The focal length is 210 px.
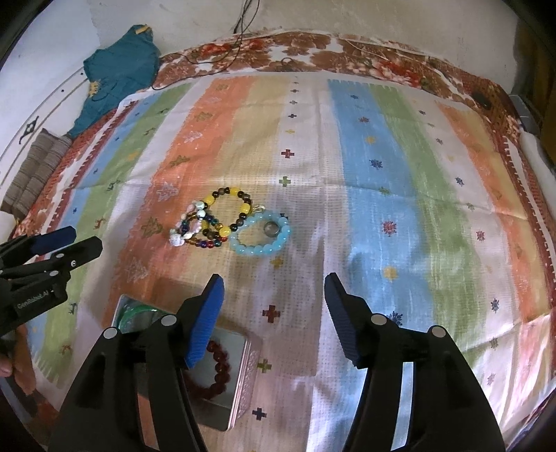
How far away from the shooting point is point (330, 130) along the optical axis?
34.4cm

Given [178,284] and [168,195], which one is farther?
[168,195]

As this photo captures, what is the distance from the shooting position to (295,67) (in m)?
0.509

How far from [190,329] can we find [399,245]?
0.828 ft

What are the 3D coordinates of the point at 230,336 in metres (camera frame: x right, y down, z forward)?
(-0.037, 0.084, 0.147)

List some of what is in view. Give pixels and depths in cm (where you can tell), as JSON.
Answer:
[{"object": "dark red bead bracelet", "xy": [217, 365]}, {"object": "small ring", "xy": [270, 228]}, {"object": "metal tin", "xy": [240, 379], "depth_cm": 13.1}, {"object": "light blue bracelet", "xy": [259, 249]}]

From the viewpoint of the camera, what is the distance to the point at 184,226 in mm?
275

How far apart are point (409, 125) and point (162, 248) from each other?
518 mm

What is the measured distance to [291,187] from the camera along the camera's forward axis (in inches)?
11.31

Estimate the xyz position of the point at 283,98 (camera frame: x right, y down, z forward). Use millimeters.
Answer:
(13, -281, 408)

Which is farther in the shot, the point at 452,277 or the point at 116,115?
the point at 116,115

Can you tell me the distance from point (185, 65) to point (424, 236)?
0.905 meters

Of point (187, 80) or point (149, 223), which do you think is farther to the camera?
point (187, 80)

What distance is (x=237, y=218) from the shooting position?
0.272 m

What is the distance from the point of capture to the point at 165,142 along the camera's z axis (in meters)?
0.369

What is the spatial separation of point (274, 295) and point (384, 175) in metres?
0.237

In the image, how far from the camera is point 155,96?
0.509 m

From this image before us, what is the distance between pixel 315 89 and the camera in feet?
1.405
